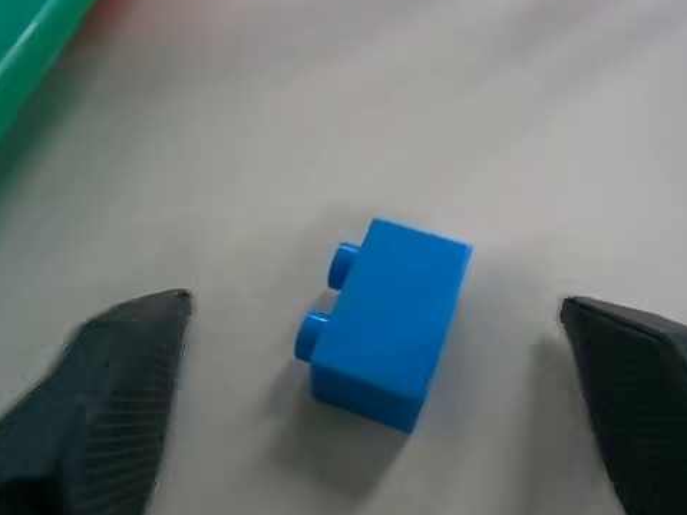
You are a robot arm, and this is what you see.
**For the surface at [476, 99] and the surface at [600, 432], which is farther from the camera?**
The surface at [476, 99].

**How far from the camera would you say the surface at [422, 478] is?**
9.1 centimetres.

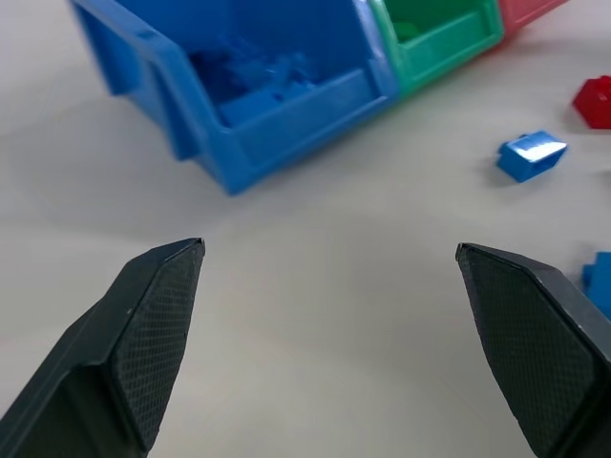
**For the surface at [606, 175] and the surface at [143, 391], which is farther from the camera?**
The surface at [606, 175].

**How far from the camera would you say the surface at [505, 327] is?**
7.9 centimetres.

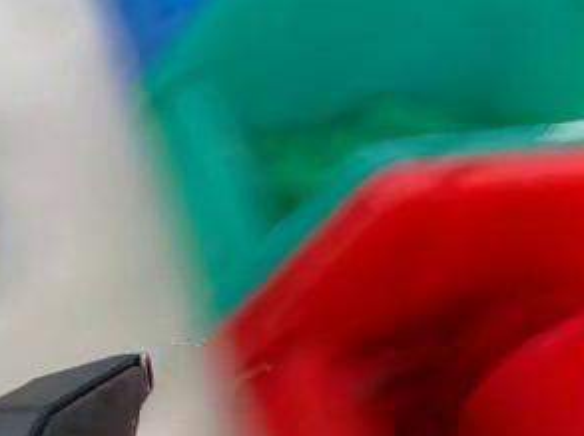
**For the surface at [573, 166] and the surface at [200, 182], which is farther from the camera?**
The surface at [200, 182].

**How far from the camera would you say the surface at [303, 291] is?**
18.5 centimetres.

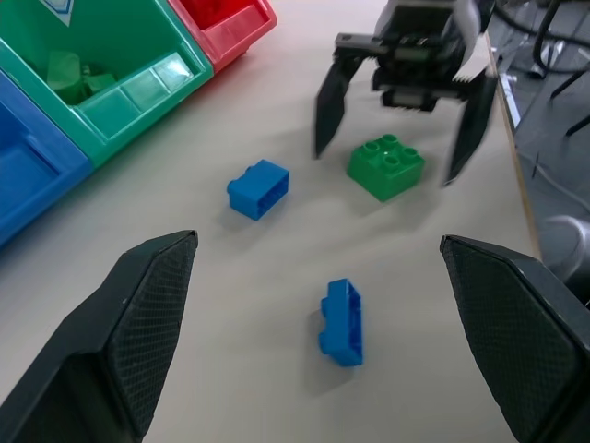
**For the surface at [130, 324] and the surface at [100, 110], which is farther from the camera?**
The surface at [100, 110].

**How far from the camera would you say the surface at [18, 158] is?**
15.8 centimetres.

